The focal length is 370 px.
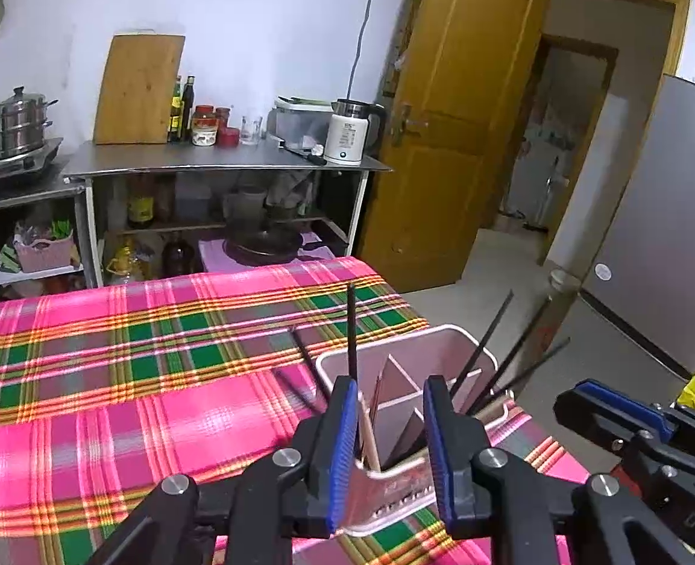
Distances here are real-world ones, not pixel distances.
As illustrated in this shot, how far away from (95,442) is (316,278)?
0.450m

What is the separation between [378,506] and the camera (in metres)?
0.257

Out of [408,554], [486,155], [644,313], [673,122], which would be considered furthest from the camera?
[486,155]

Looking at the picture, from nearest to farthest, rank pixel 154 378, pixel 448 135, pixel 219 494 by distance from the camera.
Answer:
pixel 219 494 → pixel 154 378 → pixel 448 135

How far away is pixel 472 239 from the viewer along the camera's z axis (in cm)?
214.3

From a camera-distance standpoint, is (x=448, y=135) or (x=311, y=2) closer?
(x=311, y=2)

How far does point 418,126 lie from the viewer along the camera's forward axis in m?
1.477

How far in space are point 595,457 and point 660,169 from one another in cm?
98.6

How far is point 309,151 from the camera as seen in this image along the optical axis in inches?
55.71

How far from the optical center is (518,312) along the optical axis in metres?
2.112

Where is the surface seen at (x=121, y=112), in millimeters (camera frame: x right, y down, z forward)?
(-903, -655, 1139)

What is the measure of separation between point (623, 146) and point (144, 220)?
3067 mm

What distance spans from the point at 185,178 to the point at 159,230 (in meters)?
0.232

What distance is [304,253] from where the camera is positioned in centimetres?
150.9

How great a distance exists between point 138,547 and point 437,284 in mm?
2210

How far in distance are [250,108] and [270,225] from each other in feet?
1.736

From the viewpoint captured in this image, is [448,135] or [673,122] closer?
[673,122]

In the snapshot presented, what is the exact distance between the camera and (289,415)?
15.02 inches

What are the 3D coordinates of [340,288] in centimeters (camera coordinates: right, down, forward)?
(-1.1, 1.0, 63.2)

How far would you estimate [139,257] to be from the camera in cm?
142.5

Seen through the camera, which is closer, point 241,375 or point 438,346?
point 438,346

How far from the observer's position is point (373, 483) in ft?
0.745

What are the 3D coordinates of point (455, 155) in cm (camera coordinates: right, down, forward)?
(51.8, -62.8, 168.5)
